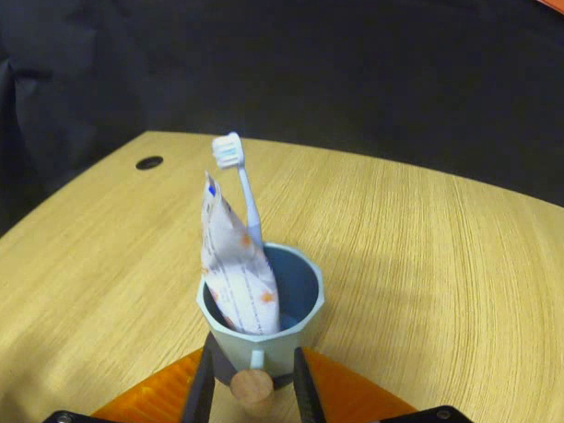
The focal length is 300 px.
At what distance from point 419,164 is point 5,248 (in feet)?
2.02

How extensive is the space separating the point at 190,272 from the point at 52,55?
53.3cm

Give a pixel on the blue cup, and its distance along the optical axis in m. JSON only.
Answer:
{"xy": [282, 352], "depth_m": 0.134}

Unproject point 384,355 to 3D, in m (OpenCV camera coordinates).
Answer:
(0.080, 0.118, 0.187)

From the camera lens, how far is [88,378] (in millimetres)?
162

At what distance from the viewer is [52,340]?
0.18 metres

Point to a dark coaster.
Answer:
[220,370]

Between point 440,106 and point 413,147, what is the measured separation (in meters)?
0.09

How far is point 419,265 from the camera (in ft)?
0.82

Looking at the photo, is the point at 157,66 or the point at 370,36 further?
the point at 157,66

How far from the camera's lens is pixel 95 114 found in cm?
47.5

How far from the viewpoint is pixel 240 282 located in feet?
0.42

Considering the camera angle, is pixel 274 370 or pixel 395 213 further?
pixel 395 213

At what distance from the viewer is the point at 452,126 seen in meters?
0.32

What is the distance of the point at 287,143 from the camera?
440mm

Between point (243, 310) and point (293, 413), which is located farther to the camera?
point (293, 413)

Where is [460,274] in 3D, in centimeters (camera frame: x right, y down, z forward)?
(17.3, 6.3, 24.0)

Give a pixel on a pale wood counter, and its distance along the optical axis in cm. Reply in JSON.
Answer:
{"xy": [440, 257], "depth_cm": 25.7}

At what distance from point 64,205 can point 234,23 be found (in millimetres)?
373

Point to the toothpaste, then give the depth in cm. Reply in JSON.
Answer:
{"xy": [237, 276], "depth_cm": 12.7}

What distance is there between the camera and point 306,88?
14.09 inches
